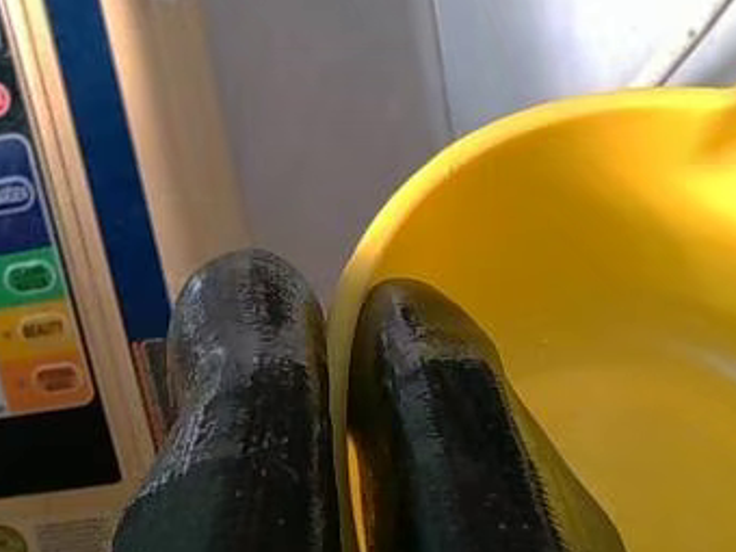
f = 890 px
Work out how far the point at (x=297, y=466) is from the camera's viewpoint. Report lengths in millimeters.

65

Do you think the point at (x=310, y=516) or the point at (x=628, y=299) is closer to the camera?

point at (x=310, y=516)

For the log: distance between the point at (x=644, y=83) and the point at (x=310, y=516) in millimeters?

400

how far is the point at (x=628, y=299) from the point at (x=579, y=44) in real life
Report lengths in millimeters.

310

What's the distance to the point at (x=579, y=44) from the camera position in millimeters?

440

